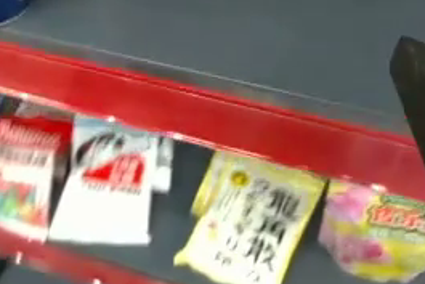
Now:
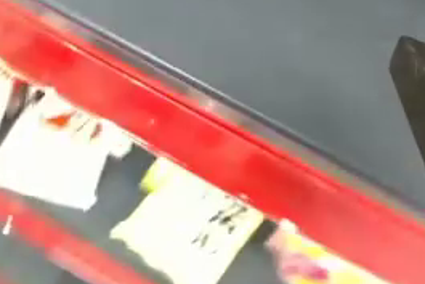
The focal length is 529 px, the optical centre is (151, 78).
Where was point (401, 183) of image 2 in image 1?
[373, 115]
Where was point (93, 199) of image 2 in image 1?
[149, 238]
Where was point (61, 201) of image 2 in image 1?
[121, 241]
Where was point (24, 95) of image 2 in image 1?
[68, 160]
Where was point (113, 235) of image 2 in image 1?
[176, 261]
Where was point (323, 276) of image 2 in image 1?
[378, 253]
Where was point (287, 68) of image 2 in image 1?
[265, 52]
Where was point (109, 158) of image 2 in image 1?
[154, 192]
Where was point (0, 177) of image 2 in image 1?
[64, 234]
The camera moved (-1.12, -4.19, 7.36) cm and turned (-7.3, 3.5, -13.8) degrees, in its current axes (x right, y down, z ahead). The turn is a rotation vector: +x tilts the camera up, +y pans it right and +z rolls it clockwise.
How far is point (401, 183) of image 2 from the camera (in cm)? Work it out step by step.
In image 1: (373, 115)
Lens distortion: small
Corrected for the turn = (373, 115) rotated by (7.3, -3.5, 13.8) degrees = (328, 95)
Disparity in y = 95 − 183 = -88 px
Pixels from centre = 95 − 78 = 17 px
Depth = (focal length × move down − pixels from centre × move ahead) ÷ disparity = (529 × (-4.19) − 17 × 7.36) ÷ (-88) = (-2216.51 − 125.12) ÷ (-88) = -2341.63 ÷ (-88) = 26.6 cm
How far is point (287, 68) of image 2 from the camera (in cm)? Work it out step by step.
In image 1: (265, 52)
Lens distortion: small
Corrected for the turn = (265, 52) rotated by (7.3, -3.5, 13.8) degrees = (244, 9)
Disparity in y = 9 − 68 = -59 px
Pixels from centre = 9 − 78 = -69 px
Depth = (focal length × move down − pixels from centre × move ahead) ÷ disparity = (529 × (-4.19) − (-69) × 7.36) ÷ (-59) = (-2216.51 − (-507.84)) ÷ (-59) = -1708.67 ÷ (-59) = 29.0 cm
